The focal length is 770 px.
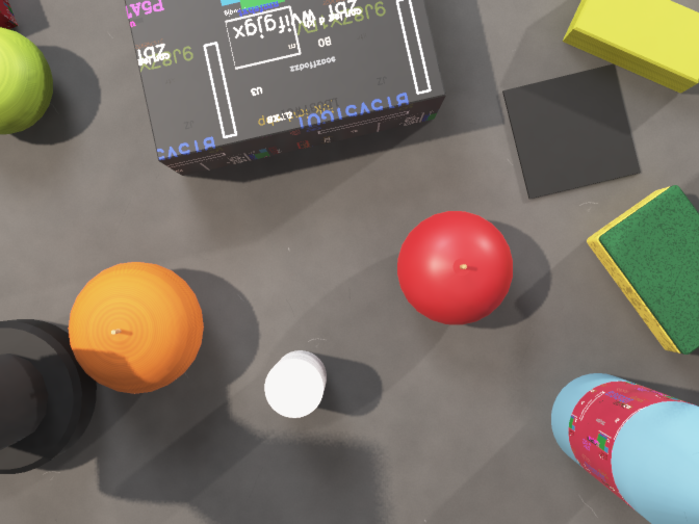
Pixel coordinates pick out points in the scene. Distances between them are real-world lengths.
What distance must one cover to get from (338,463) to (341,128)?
214 millimetres

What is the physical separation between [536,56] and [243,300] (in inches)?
9.78

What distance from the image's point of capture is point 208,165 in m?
0.49

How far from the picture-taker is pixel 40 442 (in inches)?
18.29

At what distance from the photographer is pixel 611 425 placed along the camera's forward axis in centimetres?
39.6

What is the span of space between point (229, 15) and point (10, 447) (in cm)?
29.4

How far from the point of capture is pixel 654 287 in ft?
1.54

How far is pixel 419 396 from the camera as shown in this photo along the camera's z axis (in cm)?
49.9

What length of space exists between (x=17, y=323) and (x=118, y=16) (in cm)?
21.3

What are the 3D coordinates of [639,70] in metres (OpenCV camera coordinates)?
(0.183, -0.122, 0.495)

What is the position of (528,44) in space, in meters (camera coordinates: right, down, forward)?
(0.116, -0.142, 0.505)

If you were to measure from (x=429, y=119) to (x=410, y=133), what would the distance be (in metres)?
0.01

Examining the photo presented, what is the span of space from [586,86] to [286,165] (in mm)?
200

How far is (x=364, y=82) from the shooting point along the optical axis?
440 mm

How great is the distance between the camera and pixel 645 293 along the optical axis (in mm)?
469

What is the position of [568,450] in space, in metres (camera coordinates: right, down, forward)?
(0.132, 0.114, 0.471)

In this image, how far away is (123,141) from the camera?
504mm

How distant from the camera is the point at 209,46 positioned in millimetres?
441
